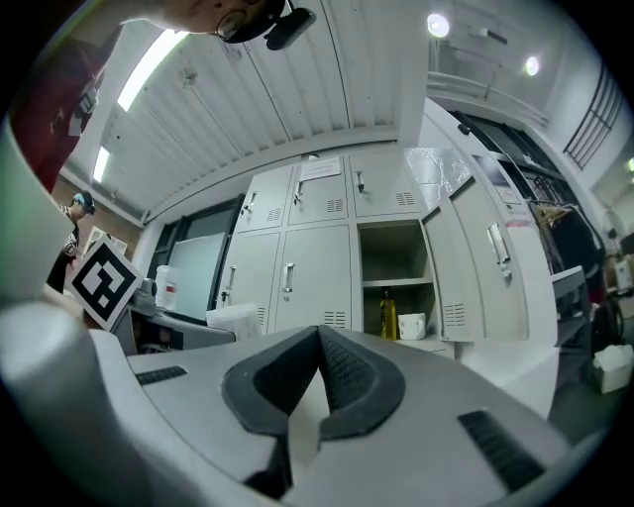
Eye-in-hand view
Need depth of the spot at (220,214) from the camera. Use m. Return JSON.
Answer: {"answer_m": 2.232}
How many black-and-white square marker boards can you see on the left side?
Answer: There is one black-and-white marker board on the left.
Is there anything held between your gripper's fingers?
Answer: No, the gripper isn't holding anything.
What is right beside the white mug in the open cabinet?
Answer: A bottle of yellowish liquid is next to the mug.
